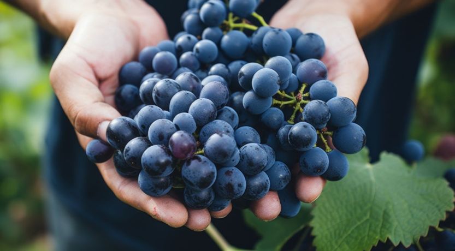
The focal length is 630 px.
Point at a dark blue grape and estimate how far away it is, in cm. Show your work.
Location: (154, 184)
Endpoints: (137, 180), (170, 189)
Apparent span = sqrt((170 - 137)^2 + (189 - 180)^2) = 34 px
Physical span ≈ 1.8 cm
Depth = focal length * physical span / apparent span = 630 * 1.8 / 34 = 33.4 cm
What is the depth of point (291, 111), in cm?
37.3
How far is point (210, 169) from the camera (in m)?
0.330
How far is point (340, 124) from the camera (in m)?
0.356
